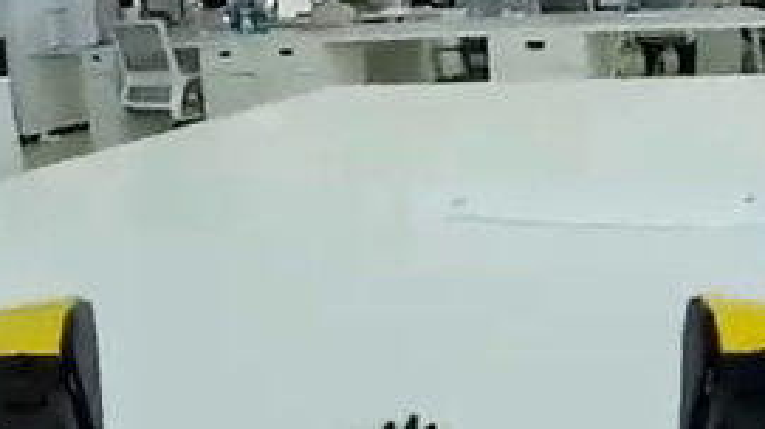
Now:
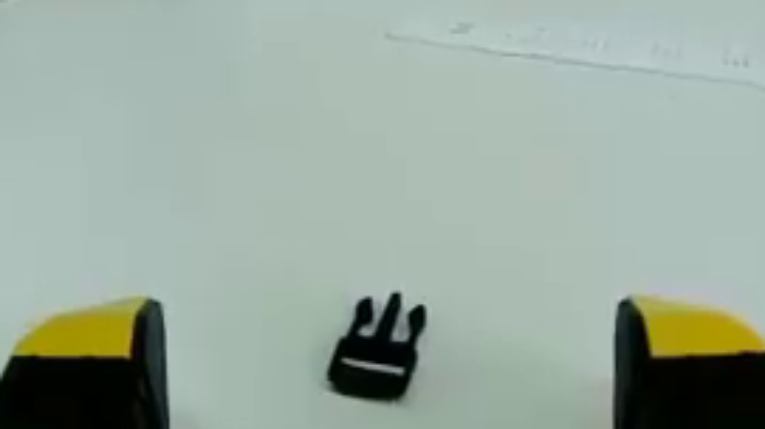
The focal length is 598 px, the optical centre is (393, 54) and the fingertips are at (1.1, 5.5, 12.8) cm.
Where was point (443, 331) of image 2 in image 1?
out of view
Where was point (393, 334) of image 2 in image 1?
out of view
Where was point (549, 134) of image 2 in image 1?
[539, 293]
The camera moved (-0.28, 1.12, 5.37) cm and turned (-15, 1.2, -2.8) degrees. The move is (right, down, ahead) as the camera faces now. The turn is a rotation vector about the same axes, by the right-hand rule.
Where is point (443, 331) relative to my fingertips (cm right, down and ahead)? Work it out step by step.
In image 1: out of view, so can't triangulate
Depth ≈ 14.3 cm
Right of the camera ≈ 1.3 cm
Down from the camera ≈ 7.2 cm
From the fingertips = (right, down, depth) − fingertips = (1.3, 7.2, 14.3) − (1.1, 5.5, 12.8) = (0.2, 1.7, 1.5) cm
Between the fingers? no
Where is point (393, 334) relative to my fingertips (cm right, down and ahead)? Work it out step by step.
In image 1: out of view, so can't triangulate
Depth ≈ 14.0 cm
Right of the camera ≈ 0.0 cm
Down from the camera ≈ 7.1 cm
From the fingertips = (right, down, depth) − fingertips = (0.0, 7.1, 14.0) − (1.1, 5.5, 12.8) = (-1.1, 1.6, 1.2) cm
Between the fingers? maybe
